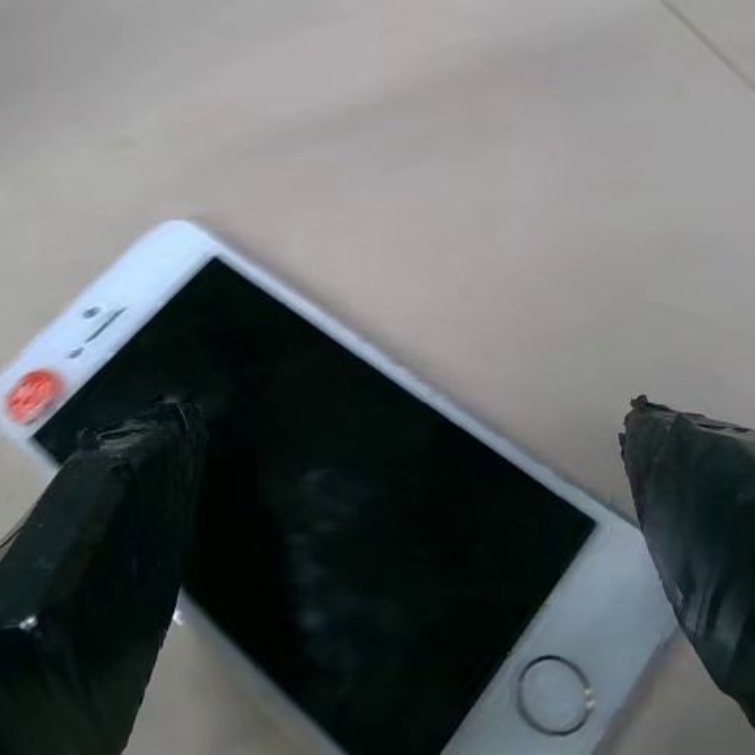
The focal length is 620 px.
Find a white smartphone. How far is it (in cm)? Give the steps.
Position in the image: (423, 593)
Endpoints: (232, 657), (422, 382)
Span in pixels = sqrt((422 - 232)**2 + (657 - 382)**2) = 334 px
Physical span ~ 5.5 cm
Distance from the camera = focal length * physical span / span in pixels = 620 * 5.5 / 334 = 10.2 cm
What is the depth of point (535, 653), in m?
0.091
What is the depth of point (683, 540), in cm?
7.9
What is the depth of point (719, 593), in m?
0.072
